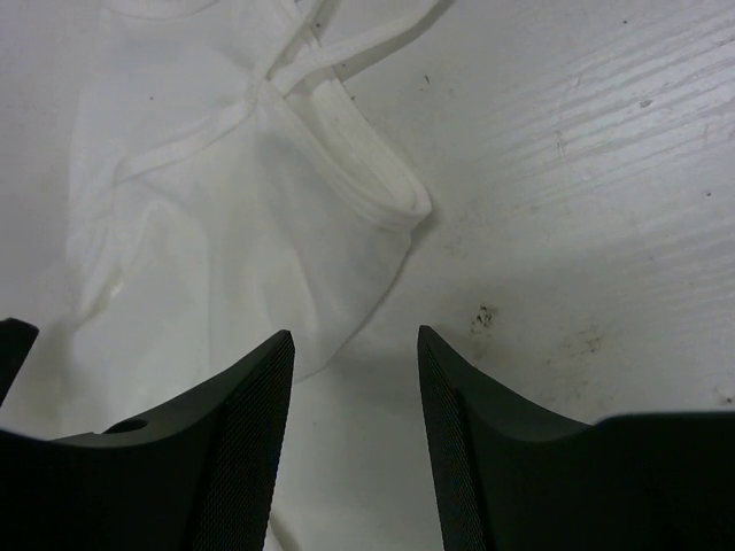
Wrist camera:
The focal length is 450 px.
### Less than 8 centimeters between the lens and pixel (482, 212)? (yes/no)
no

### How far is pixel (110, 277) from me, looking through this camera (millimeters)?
Roughly 234 millimeters.

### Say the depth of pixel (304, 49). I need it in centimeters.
It's roughly 16.4 centimeters from the lens.

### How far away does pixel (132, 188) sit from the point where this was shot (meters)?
The depth is 0.217 meters.

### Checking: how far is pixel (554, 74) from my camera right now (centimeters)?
Somewhere near 12.8 centimeters.

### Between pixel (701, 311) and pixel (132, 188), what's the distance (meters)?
approx 0.232 meters

